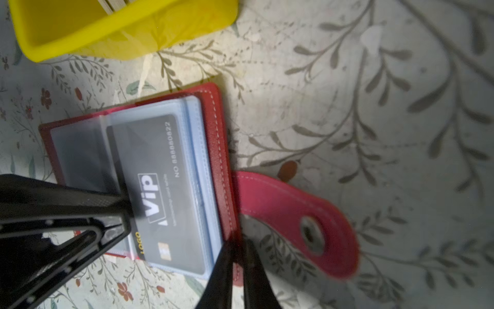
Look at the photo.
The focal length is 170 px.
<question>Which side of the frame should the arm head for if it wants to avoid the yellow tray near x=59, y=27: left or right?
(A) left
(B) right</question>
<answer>(B) right</answer>
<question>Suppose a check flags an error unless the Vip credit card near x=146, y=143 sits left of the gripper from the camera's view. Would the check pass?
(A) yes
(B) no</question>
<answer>(A) yes</answer>
